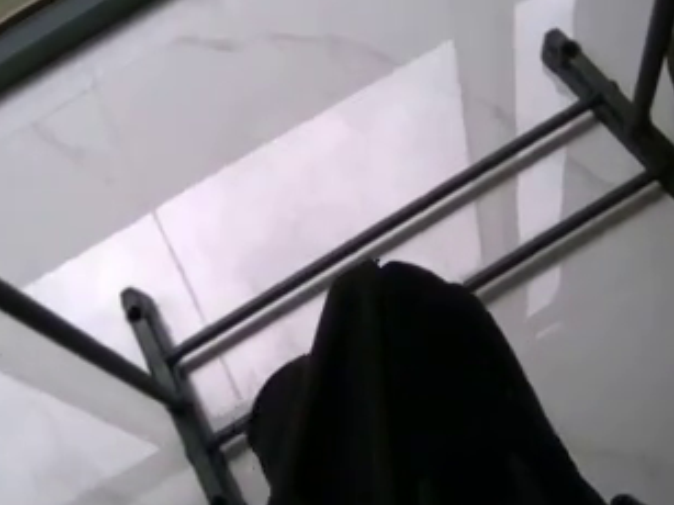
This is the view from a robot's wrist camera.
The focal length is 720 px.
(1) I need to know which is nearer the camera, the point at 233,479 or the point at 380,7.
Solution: The point at 233,479.
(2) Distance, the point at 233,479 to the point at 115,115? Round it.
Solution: 27 inches.
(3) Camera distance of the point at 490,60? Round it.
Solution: 44 inches.
